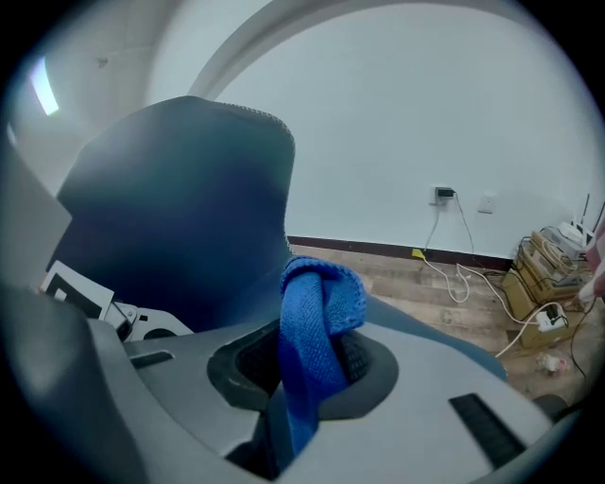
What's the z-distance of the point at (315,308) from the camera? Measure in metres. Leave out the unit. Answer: 0.073
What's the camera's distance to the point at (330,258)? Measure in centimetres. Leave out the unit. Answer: 97.9
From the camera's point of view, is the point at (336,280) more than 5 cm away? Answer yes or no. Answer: Yes.
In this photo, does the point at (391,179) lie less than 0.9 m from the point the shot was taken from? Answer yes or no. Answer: Yes.
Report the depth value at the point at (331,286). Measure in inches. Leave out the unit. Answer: 3.3
